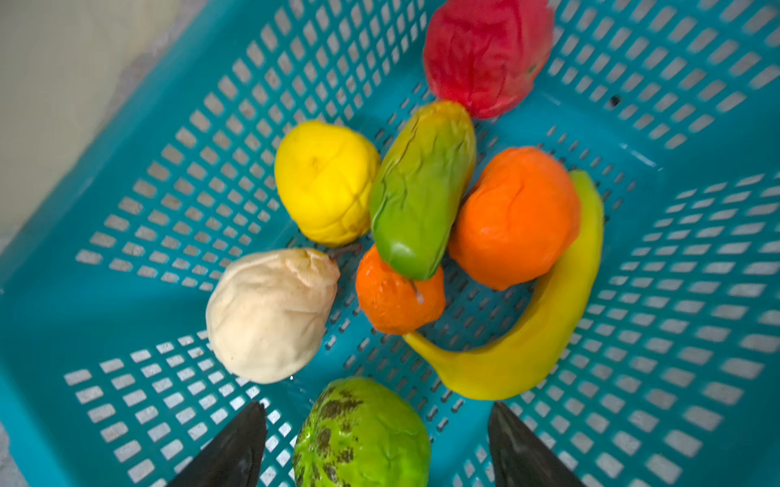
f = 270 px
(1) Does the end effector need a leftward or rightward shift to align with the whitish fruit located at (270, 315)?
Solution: Pretty sure it's left.
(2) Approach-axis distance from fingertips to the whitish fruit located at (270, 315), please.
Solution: 5.4 centimetres more.
